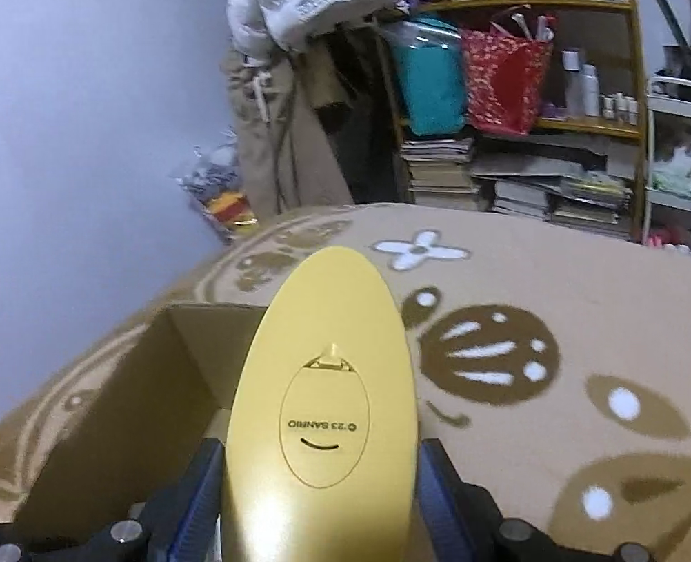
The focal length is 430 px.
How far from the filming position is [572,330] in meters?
0.321

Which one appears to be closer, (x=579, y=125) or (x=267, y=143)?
(x=579, y=125)

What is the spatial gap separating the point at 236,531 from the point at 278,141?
3.857 feet

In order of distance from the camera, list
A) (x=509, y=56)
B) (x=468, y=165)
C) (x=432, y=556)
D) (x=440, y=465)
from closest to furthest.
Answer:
(x=440, y=465), (x=432, y=556), (x=509, y=56), (x=468, y=165)

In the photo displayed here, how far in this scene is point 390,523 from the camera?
0.099m

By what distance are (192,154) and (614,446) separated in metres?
1.333

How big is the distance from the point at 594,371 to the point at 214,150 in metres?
1.267

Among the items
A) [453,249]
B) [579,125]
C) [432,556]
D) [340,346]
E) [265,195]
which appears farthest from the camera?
[265,195]

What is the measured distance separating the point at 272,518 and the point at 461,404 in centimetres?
21.8

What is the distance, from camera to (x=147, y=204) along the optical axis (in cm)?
118.0

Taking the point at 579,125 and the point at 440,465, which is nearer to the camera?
the point at 440,465

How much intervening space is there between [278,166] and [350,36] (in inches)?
18.04

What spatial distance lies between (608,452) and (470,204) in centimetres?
99.4

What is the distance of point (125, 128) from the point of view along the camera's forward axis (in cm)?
107.8

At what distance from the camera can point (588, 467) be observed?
219mm

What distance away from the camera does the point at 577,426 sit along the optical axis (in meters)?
0.246

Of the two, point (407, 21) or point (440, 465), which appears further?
point (407, 21)

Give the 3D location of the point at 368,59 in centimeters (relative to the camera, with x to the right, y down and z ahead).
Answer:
(7.8, -67.6, 117.3)

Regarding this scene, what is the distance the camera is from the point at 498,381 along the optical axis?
0.294 metres

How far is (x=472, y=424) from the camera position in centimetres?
27.0

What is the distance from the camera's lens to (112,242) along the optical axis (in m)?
1.114

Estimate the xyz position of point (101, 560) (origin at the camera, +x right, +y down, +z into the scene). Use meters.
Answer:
(-0.045, 0.050, 0.056)

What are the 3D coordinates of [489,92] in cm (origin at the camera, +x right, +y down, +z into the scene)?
(33.4, -44.5, 88.3)
